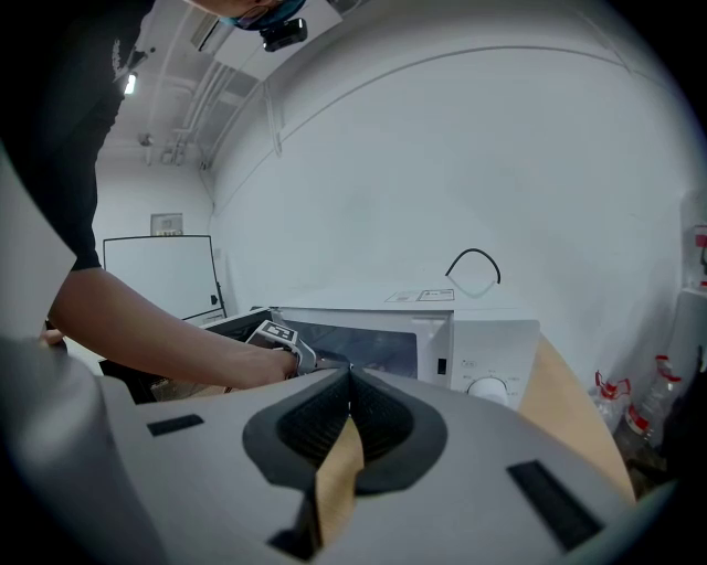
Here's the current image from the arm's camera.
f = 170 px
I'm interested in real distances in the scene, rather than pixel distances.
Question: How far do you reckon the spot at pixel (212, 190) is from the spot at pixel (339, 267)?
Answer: 2456 millimeters

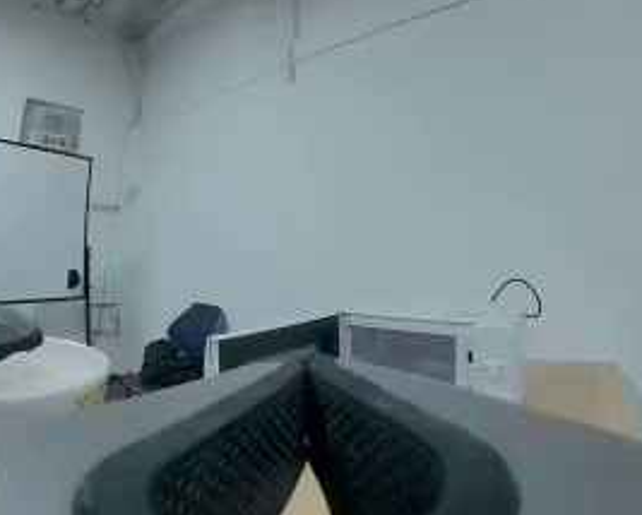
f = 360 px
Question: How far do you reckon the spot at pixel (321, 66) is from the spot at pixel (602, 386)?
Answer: 1603 millimeters

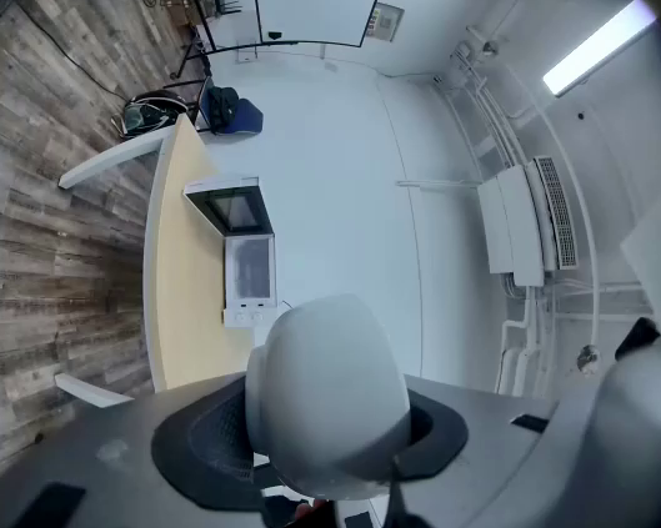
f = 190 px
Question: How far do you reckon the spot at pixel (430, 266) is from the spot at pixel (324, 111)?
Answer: 1699 millimeters

